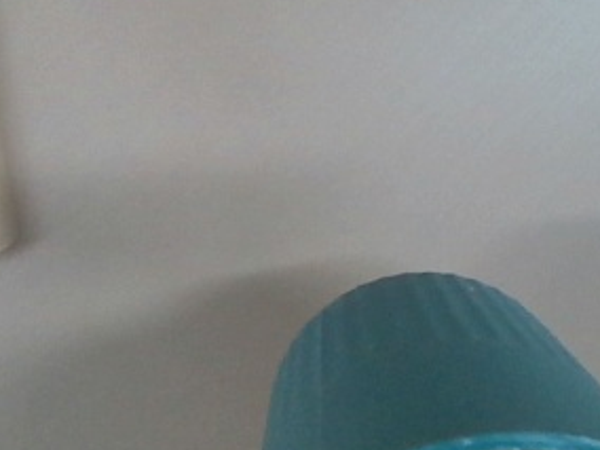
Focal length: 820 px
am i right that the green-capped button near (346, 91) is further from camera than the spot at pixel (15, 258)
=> The camera can't see the green-capped button from here.
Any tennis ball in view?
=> no
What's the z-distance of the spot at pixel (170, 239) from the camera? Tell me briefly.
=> Around 29.3 cm.
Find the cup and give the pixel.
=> (442, 387)
